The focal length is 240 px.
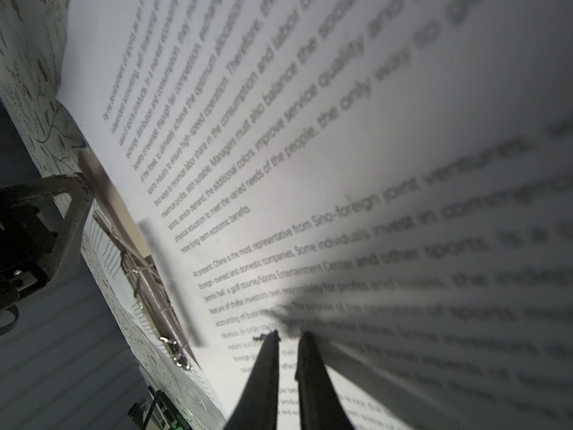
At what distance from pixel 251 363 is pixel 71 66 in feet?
0.588

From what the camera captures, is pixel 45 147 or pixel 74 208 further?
pixel 45 147

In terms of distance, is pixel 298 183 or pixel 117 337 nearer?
pixel 298 183

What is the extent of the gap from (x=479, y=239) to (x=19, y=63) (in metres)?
0.371

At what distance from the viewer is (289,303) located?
93 millimetres

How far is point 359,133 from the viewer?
0.051 m

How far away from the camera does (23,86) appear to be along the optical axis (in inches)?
10.36

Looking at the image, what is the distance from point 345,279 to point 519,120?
5.0cm

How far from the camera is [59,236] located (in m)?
0.162

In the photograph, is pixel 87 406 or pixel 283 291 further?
pixel 87 406

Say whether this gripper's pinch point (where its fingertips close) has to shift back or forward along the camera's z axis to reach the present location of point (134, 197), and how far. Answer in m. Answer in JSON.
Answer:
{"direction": "forward", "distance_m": 0.046}

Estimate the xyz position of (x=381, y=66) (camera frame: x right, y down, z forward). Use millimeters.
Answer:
(17, -26, 43)

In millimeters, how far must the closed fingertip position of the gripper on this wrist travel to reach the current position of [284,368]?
28

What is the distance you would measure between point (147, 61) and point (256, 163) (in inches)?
2.18

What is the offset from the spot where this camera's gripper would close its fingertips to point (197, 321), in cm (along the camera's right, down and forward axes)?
(-5.7, 1.4, 5.9)

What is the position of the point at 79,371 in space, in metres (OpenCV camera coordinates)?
(-0.501, 0.356, 0.600)

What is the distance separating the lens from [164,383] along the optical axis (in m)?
0.444

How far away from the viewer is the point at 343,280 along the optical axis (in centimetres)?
7.1

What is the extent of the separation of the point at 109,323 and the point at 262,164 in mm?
770

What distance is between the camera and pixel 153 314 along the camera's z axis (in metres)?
0.195

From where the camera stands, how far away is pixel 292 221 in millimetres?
73

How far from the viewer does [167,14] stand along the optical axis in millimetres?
70

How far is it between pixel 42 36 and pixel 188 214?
16.4 cm

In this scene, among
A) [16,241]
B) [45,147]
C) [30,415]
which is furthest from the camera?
[30,415]

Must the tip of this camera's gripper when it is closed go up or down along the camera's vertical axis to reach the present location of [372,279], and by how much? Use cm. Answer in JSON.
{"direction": "up", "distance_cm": 3.3}

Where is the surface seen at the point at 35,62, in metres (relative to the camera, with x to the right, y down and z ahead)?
(-0.202, -0.115, 0.195)

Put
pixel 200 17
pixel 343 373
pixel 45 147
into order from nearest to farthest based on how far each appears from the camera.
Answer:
pixel 200 17 → pixel 343 373 → pixel 45 147
